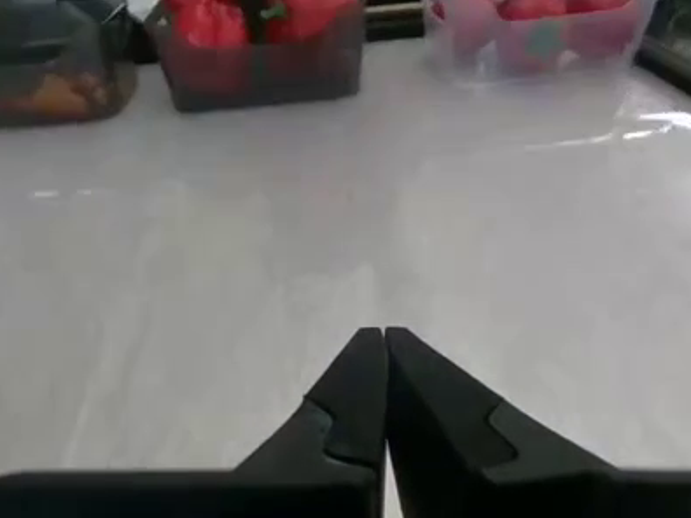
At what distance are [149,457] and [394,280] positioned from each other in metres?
0.15

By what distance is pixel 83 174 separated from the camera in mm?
433

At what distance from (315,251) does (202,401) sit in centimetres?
11.9

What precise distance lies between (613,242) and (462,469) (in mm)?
300

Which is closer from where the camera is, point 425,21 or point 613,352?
point 613,352

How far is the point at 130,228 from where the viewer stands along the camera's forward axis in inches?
14.39

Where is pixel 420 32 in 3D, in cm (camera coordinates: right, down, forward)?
(8.8, -26.8, 66.9)

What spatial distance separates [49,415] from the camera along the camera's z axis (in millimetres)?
244

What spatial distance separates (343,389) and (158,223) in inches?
12.48

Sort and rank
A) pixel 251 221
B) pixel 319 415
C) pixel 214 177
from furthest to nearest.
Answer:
pixel 214 177, pixel 251 221, pixel 319 415

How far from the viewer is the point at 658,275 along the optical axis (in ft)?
0.98

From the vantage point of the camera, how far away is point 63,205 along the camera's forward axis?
1.291ft

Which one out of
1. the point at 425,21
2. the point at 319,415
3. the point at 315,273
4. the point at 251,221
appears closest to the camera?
the point at 319,415

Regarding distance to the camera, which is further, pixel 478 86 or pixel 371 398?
pixel 478 86

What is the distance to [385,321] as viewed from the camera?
28.3 centimetres

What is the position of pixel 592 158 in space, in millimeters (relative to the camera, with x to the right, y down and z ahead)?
(176, -72, 408)

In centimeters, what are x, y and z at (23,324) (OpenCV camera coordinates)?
(-17.1, 3.5, 29.3)

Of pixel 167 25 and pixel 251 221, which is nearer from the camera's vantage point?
pixel 251 221

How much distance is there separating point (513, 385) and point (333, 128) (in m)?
0.29

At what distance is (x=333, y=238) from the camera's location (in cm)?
34.3

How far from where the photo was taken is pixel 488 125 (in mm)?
463

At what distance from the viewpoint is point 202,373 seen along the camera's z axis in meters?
0.26

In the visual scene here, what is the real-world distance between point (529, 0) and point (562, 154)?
0.18 metres
